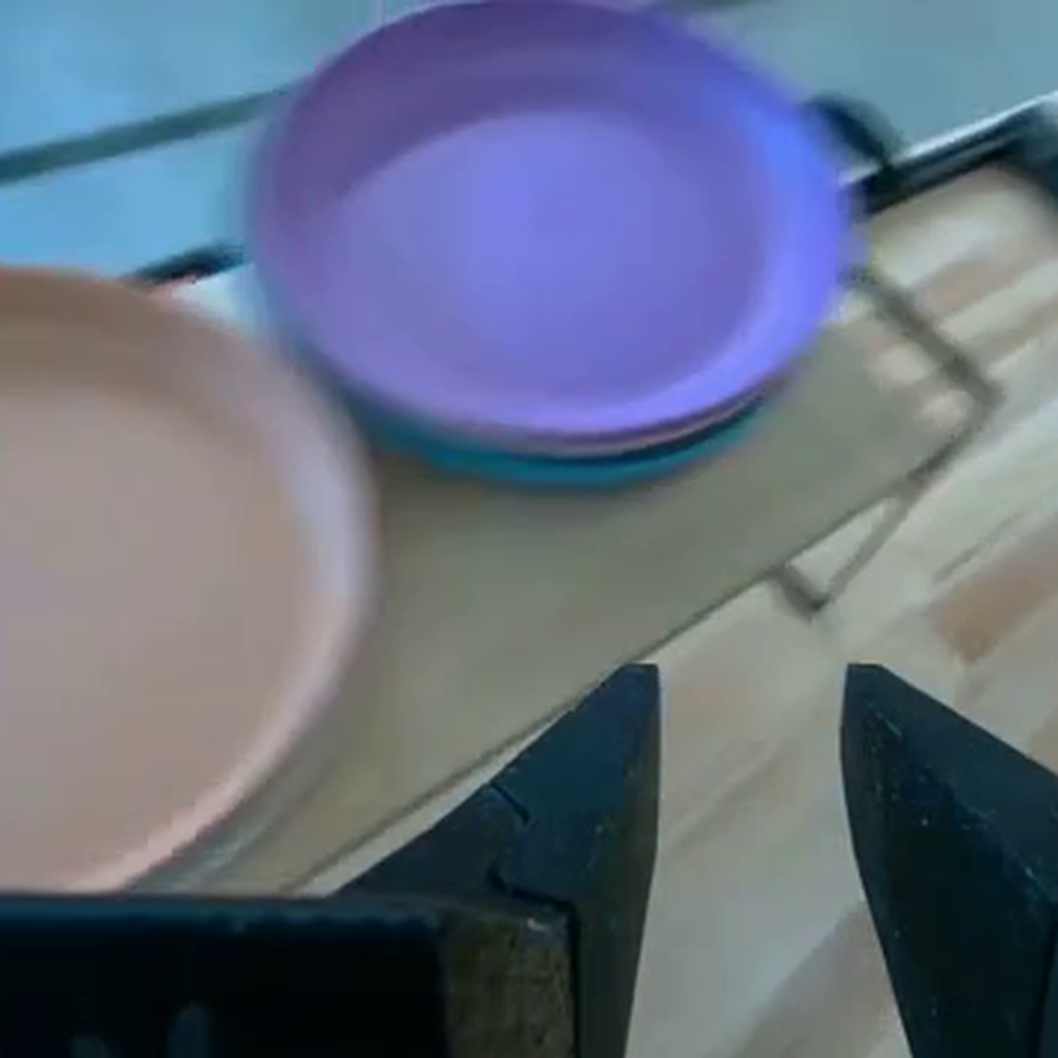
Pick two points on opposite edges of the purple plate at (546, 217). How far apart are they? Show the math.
Real size: about 19.2 cm
Edge pixels: (250, 219), (846, 219)
Size in pixels = 846 - 250 = 596 px
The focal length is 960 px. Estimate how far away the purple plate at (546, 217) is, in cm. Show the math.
Depth = focal length * real size / size in pixels = 960 * 19.2 / 596 = 30.9 cm
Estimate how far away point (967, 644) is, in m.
0.512
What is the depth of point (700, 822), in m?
0.427
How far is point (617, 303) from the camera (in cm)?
31.5
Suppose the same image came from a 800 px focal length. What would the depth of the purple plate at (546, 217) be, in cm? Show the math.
Depth = focal length * real size / size in pixels = 800 * 19.2 / 596 = 25.8 cm
